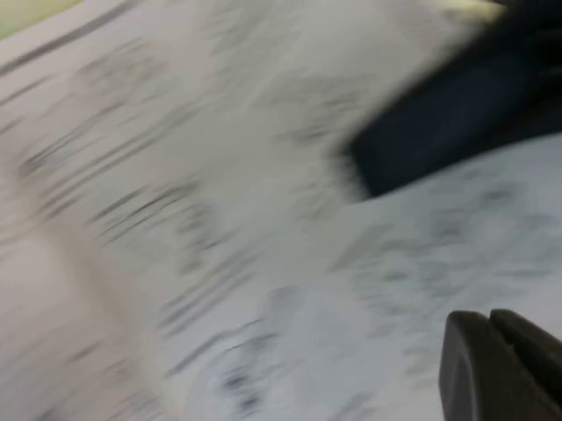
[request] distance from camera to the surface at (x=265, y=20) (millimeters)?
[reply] About 367mm.
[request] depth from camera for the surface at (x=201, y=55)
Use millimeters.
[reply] About 336mm.
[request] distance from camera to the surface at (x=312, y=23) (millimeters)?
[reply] About 382mm.
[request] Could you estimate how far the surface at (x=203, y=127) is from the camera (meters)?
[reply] About 0.310m.
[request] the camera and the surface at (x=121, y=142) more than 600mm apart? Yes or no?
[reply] No.
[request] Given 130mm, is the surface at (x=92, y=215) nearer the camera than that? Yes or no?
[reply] No.
